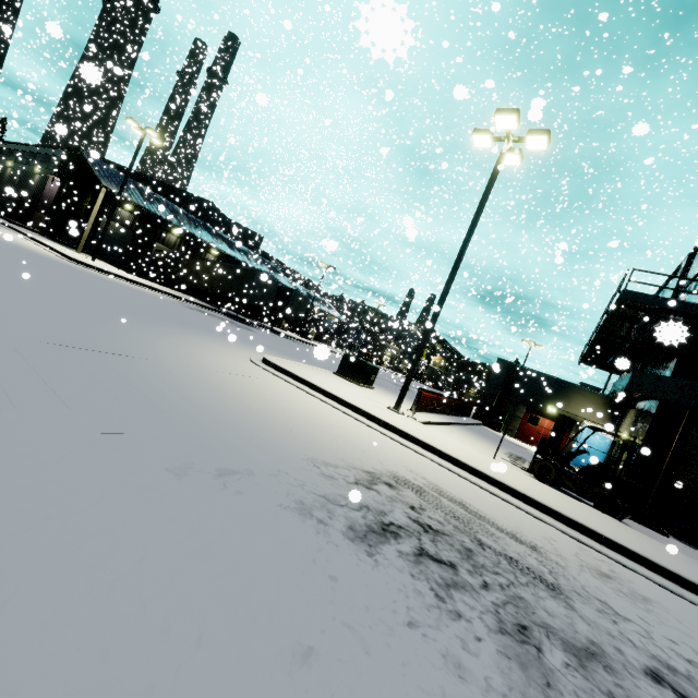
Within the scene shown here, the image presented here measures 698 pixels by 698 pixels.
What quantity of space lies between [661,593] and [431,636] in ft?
18.3

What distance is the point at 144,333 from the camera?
8953 millimetres

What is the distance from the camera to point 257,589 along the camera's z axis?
231 centimetres

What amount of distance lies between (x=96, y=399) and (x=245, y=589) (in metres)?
3.06

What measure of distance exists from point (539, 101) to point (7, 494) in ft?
17.8

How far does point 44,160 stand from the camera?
33.5 m

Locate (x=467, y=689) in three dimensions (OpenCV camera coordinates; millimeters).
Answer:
(744, 2142, 2193)

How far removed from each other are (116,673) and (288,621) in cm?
94

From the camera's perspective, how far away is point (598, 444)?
68.6 ft

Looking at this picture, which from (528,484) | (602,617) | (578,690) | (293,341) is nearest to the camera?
(578,690)

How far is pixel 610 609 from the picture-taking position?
421 cm

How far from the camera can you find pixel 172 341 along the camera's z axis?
9.35 m

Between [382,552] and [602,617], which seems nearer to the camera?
[382,552]

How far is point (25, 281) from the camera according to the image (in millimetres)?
9195

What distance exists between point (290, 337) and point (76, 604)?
35.4m

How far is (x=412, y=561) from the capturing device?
3.44m

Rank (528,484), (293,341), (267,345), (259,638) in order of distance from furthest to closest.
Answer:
(293,341), (267,345), (528,484), (259,638)

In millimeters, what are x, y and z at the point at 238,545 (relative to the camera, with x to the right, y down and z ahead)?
(-838, 1489, 2641)

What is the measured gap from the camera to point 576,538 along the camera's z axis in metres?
6.50

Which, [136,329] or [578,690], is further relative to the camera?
[136,329]

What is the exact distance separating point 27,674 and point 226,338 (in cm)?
1398

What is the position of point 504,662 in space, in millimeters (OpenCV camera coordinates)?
(1144, 2308, 2568)

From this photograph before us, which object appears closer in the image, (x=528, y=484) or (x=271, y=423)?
(x=271, y=423)
